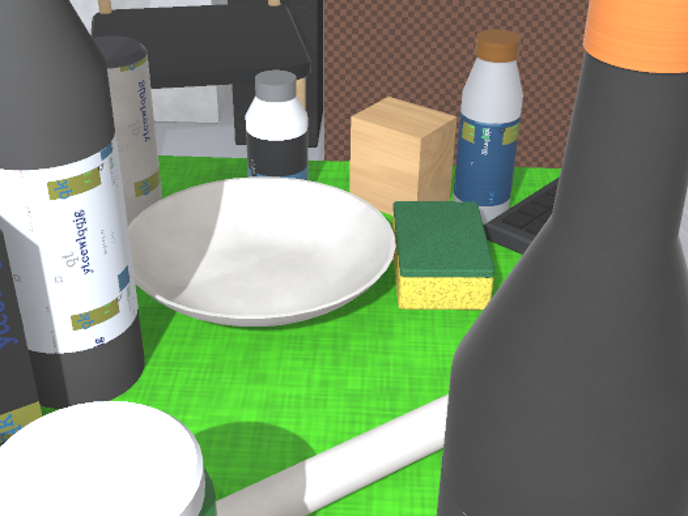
1. how far the bottle located at x=276, y=128 from the point at x=207, y=477
Tell me briefly.
Close to 401 mm.
2. Of the two, the point at x=638, y=177 and the bottle located at x=276, y=128, which one is farther back? Tell me briefly.
The bottle located at x=276, y=128, it's more distant.
3. The point at x=353, y=153 is how far from the camera? Tell me briefly.
Estimated at 737 mm.
4. If I'm looking through this camera, how far away is the point at x=105, y=173? Tell me briefly.
I'd say 493 mm.
